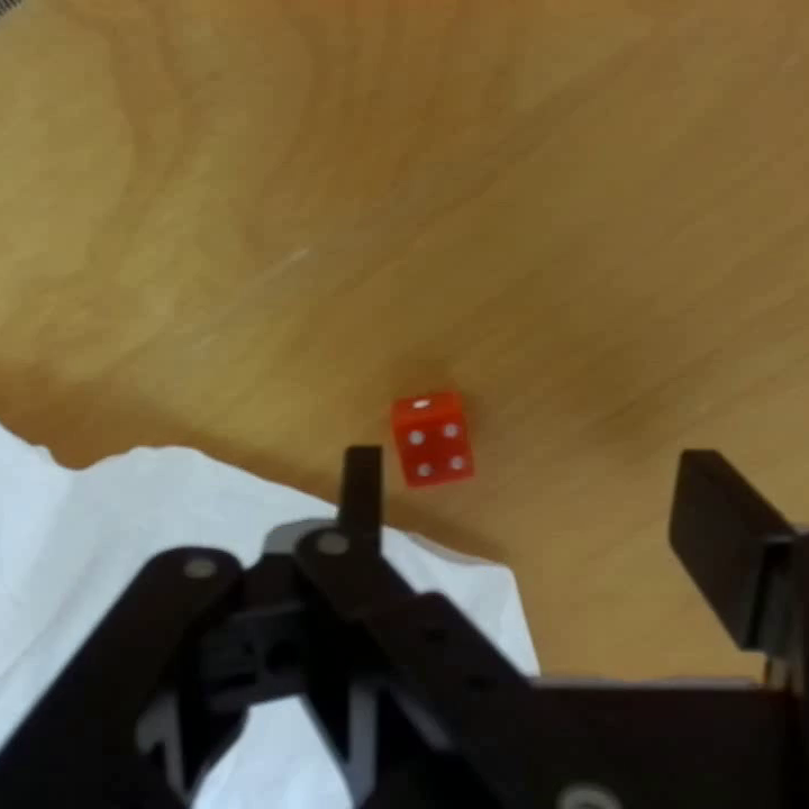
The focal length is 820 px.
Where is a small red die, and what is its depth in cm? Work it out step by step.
Position in the image: (429, 419)
Opposite edges: (424, 396), (440, 482)
Size in the image = √((440 - 424)² + (482 - 396)²) = 87 px
Physical size ≈ 1.8 cm
Depth = focal length · physical size / size in the image = 820 · 1.8 / 87 = 17.0 cm
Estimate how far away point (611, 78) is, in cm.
15.9
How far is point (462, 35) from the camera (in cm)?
15.7
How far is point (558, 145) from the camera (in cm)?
16.3
